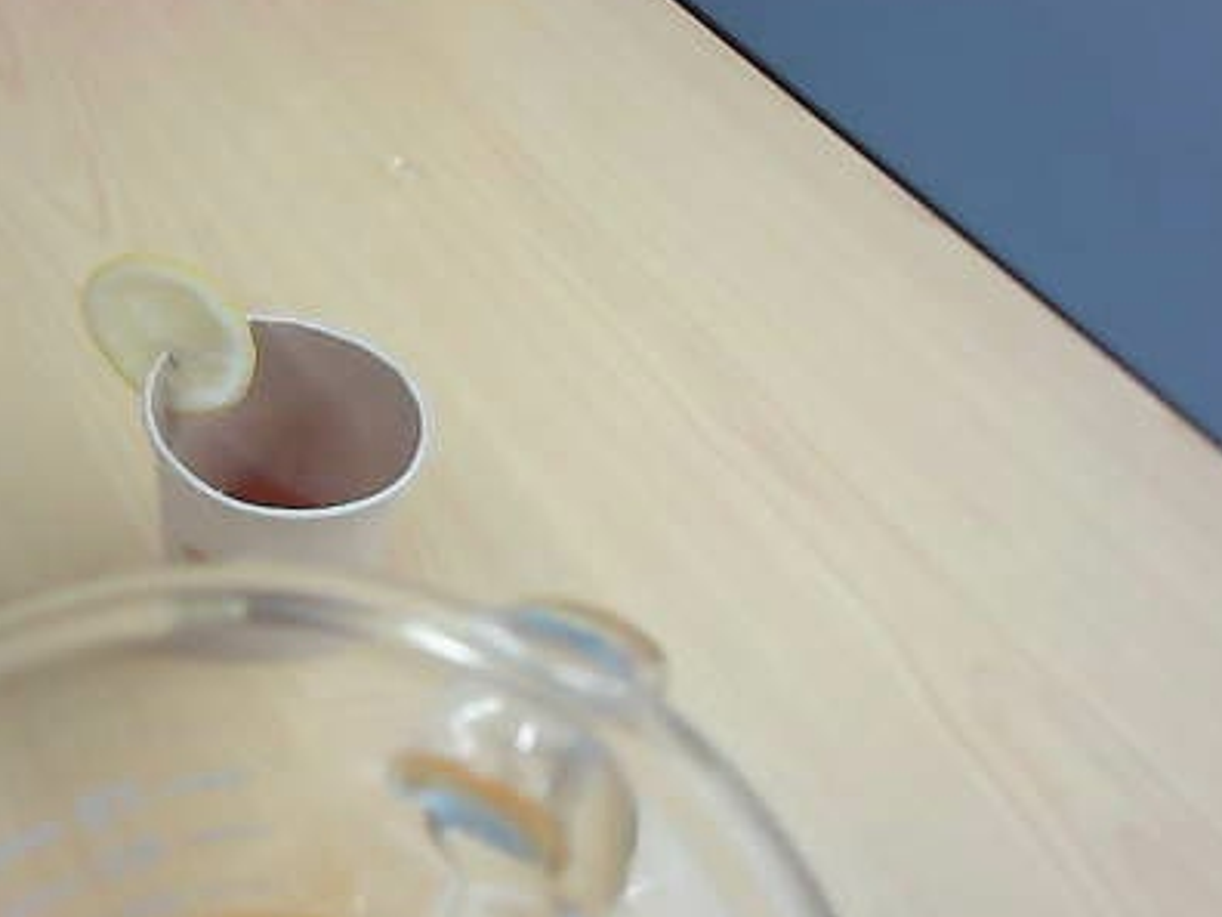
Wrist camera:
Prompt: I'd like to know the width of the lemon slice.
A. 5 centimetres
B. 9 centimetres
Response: A. 5 centimetres

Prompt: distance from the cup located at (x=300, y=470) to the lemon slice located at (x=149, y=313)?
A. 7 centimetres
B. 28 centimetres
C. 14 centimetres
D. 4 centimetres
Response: A. 7 centimetres

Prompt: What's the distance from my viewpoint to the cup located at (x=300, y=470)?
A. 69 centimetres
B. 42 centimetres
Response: B. 42 centimetres

